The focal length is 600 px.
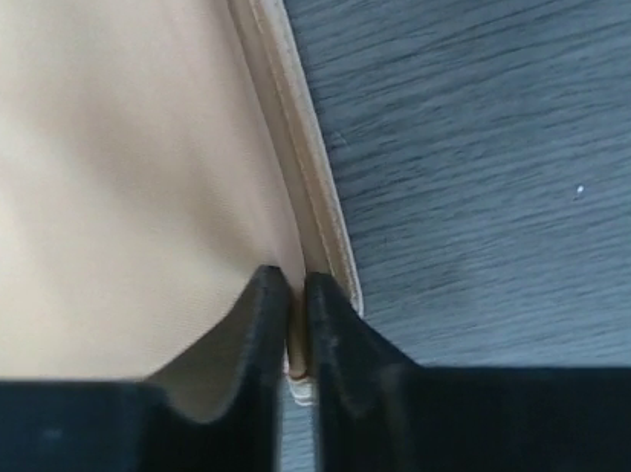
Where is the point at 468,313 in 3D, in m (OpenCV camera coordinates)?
(0.039, 0.020, 0.154)

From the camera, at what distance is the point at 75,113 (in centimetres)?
14.5

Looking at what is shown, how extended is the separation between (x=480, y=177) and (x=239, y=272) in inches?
2.55

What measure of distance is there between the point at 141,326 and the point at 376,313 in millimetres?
66

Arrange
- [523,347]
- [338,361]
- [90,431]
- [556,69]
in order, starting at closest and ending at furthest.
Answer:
[90,431] < [338,361] < [556,69] < [523,347]

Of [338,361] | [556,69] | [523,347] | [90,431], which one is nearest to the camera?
[90,431]

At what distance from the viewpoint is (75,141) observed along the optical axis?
148 mm

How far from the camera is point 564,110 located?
0.431 ft

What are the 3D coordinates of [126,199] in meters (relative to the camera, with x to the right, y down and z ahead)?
(-0.048, -0.009, 0.152)

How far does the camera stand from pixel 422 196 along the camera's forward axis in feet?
0.469

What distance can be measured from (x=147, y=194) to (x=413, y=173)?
0.218 ft

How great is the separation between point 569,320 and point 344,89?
0.080m

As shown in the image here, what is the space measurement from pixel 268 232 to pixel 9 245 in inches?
2.88

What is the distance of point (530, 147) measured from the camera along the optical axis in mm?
135

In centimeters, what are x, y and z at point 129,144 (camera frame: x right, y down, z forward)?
(-4.6, -2.3, 14.6)

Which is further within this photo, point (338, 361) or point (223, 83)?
point (223, 83)

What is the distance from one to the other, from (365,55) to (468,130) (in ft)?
0.094

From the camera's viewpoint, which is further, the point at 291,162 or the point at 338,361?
the point at 291,162

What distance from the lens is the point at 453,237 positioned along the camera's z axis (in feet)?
0.480

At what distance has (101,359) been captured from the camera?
17.5 cm

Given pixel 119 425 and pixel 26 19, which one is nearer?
pixel 119 425

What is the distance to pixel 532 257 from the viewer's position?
0.478 ft

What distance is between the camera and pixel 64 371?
0.586 feet
